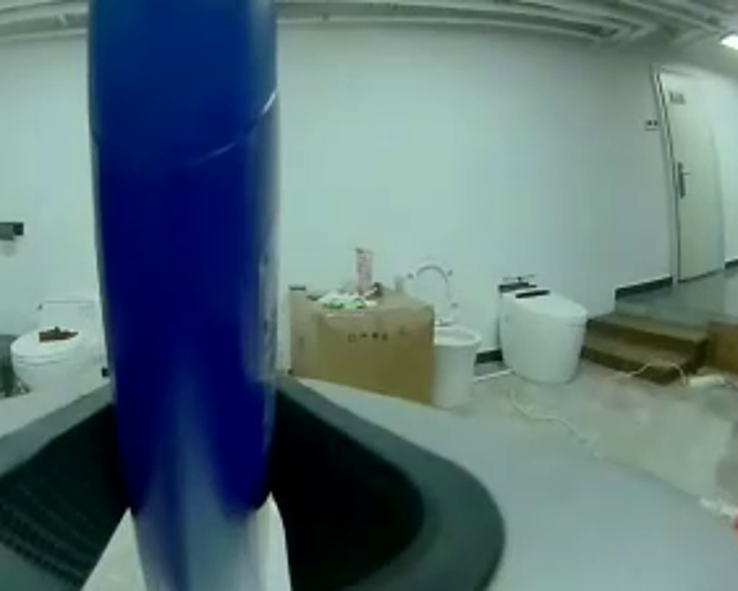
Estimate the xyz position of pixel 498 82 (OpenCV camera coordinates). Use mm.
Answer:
(1100, -1544, 2899)

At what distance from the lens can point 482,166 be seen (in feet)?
9.62

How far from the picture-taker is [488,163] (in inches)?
115.95

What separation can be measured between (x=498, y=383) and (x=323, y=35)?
262.3 cm

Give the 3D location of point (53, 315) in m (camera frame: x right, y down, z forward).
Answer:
(-1.676, 0.216, 1.746)

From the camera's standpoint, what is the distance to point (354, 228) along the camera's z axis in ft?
8.78

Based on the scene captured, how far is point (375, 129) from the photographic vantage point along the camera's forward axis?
8.593 feet

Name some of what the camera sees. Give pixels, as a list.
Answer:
- blue bottle (184, 281)

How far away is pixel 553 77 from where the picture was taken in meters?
3.08

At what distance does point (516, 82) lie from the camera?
2957 millimetres

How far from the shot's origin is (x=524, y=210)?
310.9cm

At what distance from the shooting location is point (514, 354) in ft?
9.64

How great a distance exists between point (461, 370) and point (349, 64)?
2073 millimetres

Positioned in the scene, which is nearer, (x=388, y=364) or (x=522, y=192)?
(x=388, y=364)

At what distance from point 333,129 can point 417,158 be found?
2.059 ft

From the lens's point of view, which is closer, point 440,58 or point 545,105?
point 440,58

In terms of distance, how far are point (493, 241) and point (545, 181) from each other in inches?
26.79

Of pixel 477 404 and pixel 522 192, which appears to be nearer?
pixel 477 404
